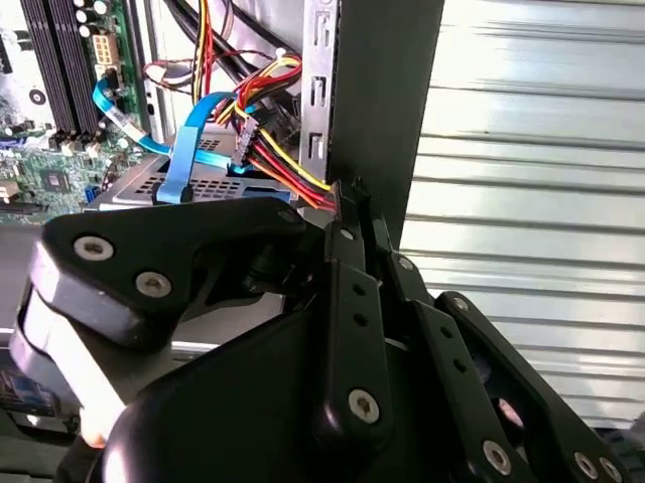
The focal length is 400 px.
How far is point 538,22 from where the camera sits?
0.927 ft

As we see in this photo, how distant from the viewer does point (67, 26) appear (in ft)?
0.893

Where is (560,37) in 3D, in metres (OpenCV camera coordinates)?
(0.175, -0.147, 0.287)

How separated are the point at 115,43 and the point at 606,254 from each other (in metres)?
0.461

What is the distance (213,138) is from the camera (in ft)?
1.000

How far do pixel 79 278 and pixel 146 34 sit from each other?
279 millimetres

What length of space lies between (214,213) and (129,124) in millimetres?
200

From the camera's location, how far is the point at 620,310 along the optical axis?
16.57 inches

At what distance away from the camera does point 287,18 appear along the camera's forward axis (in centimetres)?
28.4

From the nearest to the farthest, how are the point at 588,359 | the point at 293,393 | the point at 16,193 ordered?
the point at 293,393 < the point at 16,193 < the point at 588,359

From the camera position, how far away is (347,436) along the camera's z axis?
0.060 meters

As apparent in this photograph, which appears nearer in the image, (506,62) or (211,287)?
(211,287)

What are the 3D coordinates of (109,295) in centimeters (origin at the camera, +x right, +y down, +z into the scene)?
(-3.7, 1.0, 6.9)

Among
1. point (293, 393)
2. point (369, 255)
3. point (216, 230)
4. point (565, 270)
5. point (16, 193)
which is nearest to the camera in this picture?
point (293, 393)

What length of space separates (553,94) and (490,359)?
0.285 m

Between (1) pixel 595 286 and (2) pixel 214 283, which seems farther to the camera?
(1) pixel 595 286

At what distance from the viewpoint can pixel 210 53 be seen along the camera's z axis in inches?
9.15

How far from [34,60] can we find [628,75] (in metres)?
0.443

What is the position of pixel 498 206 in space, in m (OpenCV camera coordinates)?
(0.161, -0.030, 0.362)

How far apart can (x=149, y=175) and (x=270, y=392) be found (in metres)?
0.214

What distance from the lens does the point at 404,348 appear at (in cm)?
9.6

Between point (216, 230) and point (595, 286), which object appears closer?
point (216, 230)

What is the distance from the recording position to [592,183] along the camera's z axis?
0.346m
